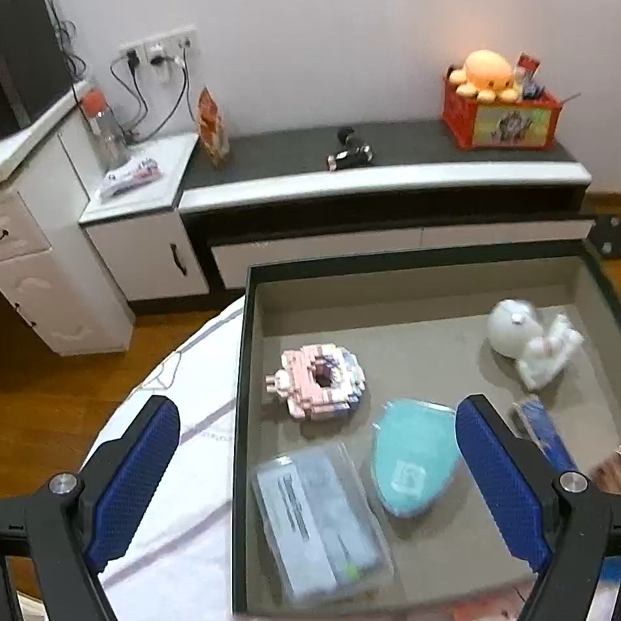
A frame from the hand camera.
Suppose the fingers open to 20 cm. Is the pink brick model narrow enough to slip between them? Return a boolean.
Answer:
True
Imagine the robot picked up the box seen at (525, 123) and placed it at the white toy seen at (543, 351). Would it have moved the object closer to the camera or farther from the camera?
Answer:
closer
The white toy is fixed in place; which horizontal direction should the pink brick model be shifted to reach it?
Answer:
right
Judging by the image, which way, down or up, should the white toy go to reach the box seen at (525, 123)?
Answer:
up
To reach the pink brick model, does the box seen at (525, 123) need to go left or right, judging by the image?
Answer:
left
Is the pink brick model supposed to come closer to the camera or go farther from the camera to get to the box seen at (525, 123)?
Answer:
farther
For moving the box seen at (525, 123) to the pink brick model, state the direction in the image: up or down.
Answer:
down
